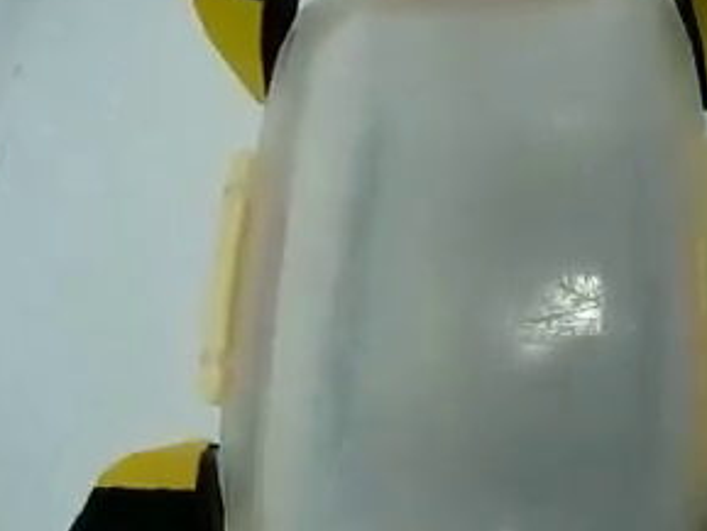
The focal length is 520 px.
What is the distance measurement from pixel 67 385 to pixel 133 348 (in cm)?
5.8

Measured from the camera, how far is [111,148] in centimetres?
26.2

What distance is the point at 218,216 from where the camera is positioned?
0.718 feet

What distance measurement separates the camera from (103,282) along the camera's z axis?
240mm

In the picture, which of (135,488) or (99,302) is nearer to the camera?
(135,488)

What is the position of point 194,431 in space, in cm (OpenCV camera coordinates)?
(-6.8, 6.9, 20.2)

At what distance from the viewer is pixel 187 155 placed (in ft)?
0.773

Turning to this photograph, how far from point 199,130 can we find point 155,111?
40 millimetres

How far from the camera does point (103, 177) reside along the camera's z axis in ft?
0.847

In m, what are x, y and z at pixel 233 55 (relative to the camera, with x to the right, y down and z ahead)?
(-0.034, -0.054, 0.126)

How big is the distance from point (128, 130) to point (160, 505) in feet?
0.740

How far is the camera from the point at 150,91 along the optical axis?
0.260m

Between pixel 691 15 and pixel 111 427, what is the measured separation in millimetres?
267

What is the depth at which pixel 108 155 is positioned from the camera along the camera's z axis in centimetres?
26.1

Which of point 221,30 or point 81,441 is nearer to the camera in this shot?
point 221,30

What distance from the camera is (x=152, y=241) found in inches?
9.13

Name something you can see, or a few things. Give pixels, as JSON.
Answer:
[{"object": "clear plastic food container", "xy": [480, 321]}, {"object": "white table", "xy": [13, 248]}]

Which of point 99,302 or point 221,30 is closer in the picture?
point 221,30
